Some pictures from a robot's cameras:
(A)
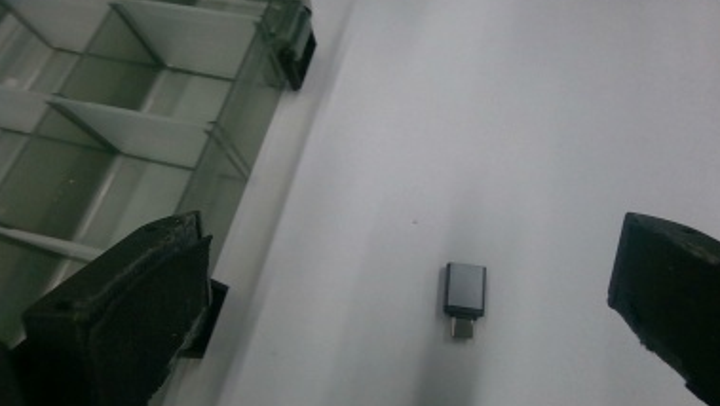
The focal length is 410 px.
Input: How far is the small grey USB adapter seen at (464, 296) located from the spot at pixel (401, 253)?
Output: 3.0 cm.
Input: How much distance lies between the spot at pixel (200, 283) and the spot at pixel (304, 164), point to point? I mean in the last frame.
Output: 10.2 cm.
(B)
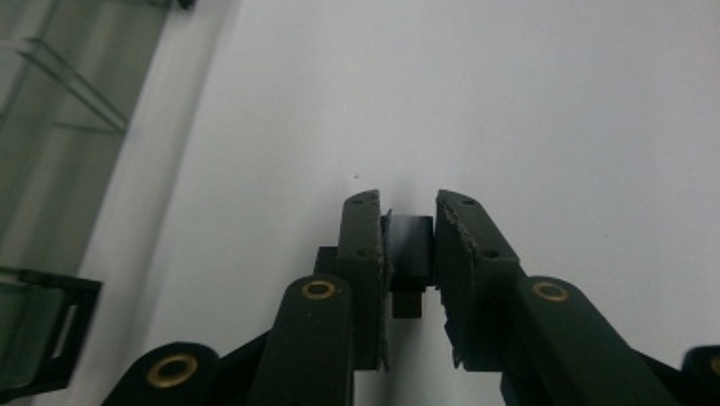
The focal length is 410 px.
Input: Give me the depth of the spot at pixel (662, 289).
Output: 12.4 cm.
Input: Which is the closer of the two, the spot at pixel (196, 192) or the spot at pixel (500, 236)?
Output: The spot at pixel (500, 236).
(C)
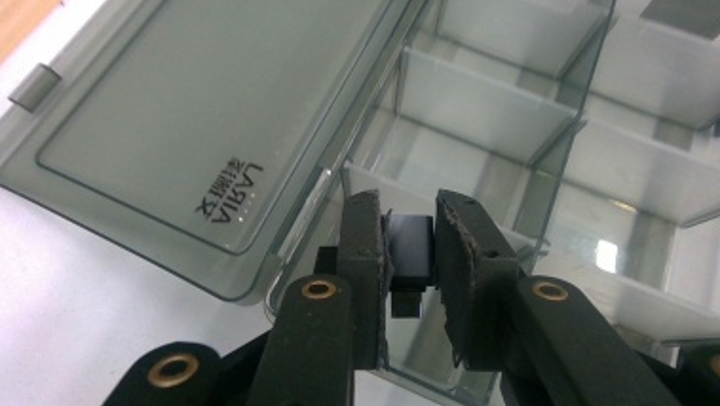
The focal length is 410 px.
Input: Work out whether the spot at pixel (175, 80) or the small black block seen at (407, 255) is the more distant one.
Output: The spot at pixel (175, 80).
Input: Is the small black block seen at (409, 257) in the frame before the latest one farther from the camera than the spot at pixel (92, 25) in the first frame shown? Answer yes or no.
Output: No.
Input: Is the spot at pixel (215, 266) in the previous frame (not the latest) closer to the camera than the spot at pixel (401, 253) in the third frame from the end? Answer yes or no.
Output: Yes.
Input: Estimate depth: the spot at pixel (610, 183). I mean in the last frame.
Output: 15.8 cm.
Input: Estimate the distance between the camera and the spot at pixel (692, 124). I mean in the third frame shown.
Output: 17.5 cm.
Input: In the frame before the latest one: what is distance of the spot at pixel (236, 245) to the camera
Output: 12.4 cm.
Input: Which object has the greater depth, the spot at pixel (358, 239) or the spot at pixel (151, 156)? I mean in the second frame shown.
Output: The spot at pixel (151, 156).
